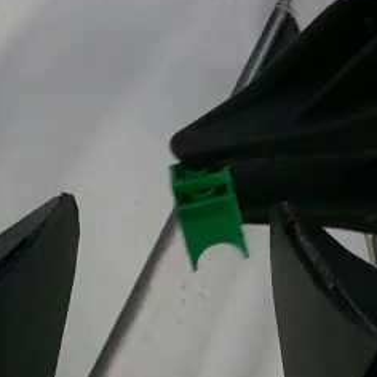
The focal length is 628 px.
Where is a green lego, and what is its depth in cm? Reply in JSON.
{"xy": [210, 208], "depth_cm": 16.3}
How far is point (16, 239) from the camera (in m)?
0.114
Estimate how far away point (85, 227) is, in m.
0.413
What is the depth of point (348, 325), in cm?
7.7
